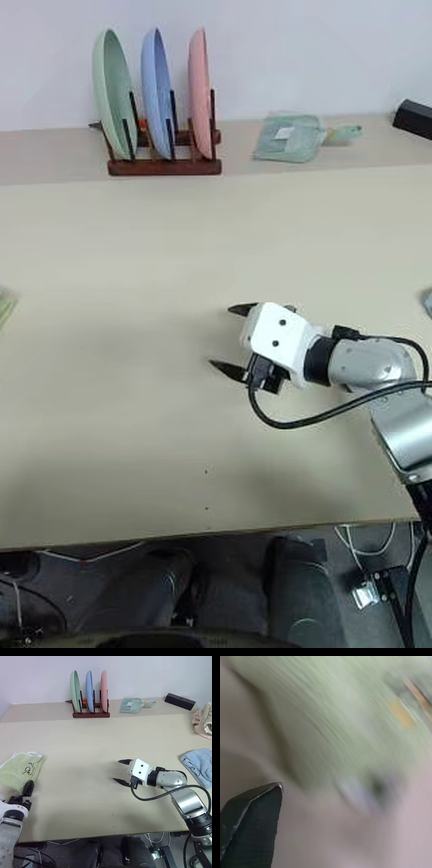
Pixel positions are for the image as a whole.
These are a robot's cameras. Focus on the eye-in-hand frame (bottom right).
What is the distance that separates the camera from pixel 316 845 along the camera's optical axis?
0.336ft

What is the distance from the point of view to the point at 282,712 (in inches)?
4.48

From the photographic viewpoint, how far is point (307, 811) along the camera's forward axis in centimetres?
10.7

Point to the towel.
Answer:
(334, 699)

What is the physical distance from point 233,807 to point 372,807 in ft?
0.241

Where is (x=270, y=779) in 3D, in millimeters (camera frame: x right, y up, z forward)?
(-21, -7, 105)

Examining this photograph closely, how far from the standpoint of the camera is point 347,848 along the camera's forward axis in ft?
0.366

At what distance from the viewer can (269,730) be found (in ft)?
0.370

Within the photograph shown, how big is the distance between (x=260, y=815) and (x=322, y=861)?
0.116ft

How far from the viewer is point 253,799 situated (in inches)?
3.02

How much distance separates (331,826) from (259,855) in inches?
1.62

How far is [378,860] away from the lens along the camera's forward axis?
11.7 cm

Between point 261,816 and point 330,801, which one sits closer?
point 261,816

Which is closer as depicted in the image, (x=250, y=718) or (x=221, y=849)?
(x=221, y=849)

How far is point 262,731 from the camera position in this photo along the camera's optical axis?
0.365 feet

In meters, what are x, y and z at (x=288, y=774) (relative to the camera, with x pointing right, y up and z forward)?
(-0.015, -0.005, 0.110)

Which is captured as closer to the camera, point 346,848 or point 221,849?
point 221,849
